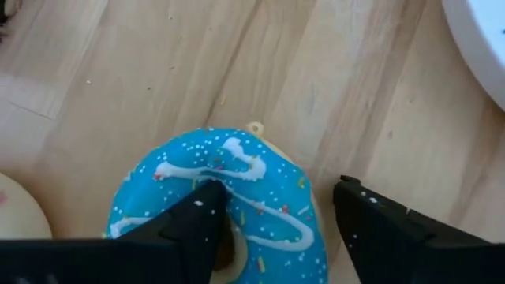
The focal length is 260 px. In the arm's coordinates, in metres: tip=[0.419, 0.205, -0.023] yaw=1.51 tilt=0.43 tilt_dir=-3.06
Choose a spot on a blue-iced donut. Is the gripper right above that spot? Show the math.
Blue-iced donut: at (225, 155)
Where the gripper would land: (278, 186)
Gap right in the picture ≈ -0.018 m
Gap up in the picture ≈ 0.013 m
Picture right, in the arm's axes = (cos(yaw), sin(yaw)) = (cos(1.51), sin(1.51)) = (0.061, 0.998)
Picture up, in the arm's axes = (-sin(yaw), cos(yaw)) = (-0.998, 0.061)
Move = gap right × picture right + gap up × picture up = -0.018 × (0.061, 0.998) + 0.013 × (-0.998, 0.061) = (-0.014, -0.017) m
Goal = tip + move = (0.419, 0.205) + (-0.014, -0.017) = (0.405, 0.188) m
Distance to move = √((-0.014)² + (-0.017)²) = 0.022 m
Lined up (within 0.02 m)? 0.022 ≥ 0.02, so no
